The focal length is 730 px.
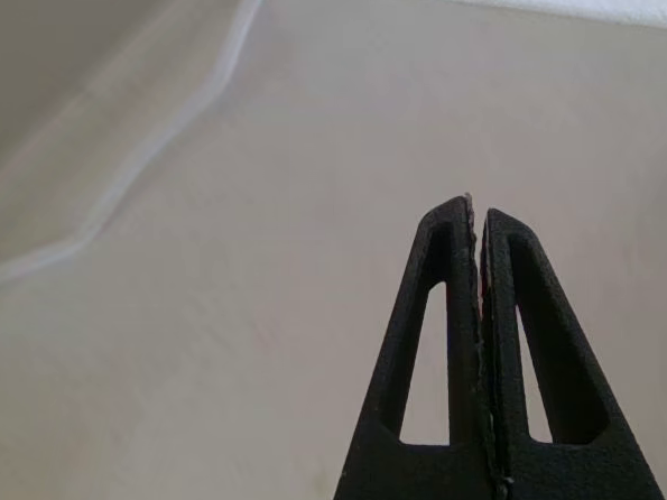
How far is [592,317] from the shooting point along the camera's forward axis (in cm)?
45.0

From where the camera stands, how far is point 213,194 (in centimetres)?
63.9

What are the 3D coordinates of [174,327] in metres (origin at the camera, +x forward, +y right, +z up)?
(0.557, -0.117, -0.058)

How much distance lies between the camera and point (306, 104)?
677 mm

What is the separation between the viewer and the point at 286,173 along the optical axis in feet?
2.049

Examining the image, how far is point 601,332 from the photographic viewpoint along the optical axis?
0.443 m

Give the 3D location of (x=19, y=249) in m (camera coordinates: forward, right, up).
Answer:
(0.680, -0.278, 0.001)

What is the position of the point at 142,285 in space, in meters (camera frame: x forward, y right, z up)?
(0.598, -0.150, -0.028)

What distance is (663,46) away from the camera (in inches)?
23.38

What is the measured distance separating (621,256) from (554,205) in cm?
6.4

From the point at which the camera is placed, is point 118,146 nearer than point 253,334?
No

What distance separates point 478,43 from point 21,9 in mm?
432

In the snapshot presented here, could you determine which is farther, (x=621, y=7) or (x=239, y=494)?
(x=621, y=7)

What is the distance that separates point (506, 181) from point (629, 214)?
0.095 meters

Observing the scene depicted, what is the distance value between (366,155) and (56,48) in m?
0.359

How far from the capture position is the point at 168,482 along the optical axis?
477 millimetres

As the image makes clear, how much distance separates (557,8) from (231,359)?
436 mm

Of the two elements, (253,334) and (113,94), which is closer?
(253,334)

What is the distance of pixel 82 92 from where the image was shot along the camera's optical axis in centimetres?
78.5

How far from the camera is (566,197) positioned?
516 mm

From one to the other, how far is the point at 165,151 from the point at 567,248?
39.1 cm
